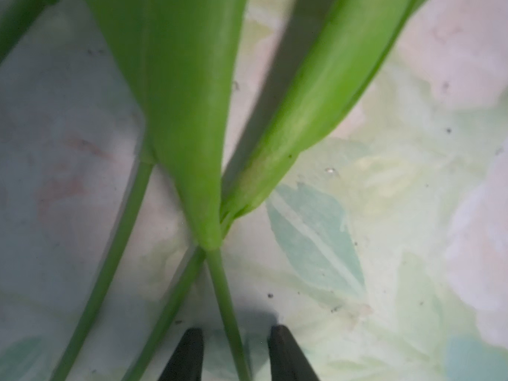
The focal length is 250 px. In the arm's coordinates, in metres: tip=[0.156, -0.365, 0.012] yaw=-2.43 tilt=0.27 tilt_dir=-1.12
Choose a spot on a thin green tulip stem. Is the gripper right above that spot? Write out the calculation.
Thin green tulip stem: at (26, 6)
Where the gripper would land: (236, 327)
Offset right in the picture ~ -0.057 m
Offset up in the picture ~ 0.099 m
Picture right, in the arm's axes = (cos(yaw), sin(yaw)) = (cos(-2.43), sin(-2.43)) = (-0.757, -0.653)
Picture up, in the arm's axes = (-sin(yaw), cos(yaw)) = (0.653, -0.757)
Move = offset right * picture right + offset up * picture up = -0.057 * (-0.757, -0.653) + 0.099 * (0.653, -0.757) = (0.108, -0.038) m
Target = tip + move = (0.156, -0.365) + (0.108, -0.038) = (0.264, -0.403) m
Distance to move = sqrt(0.108**2 + (-0.038)**2) = 0.114 m
Lined up (within 0.02 m)? 0.114 >= 0.02, so no
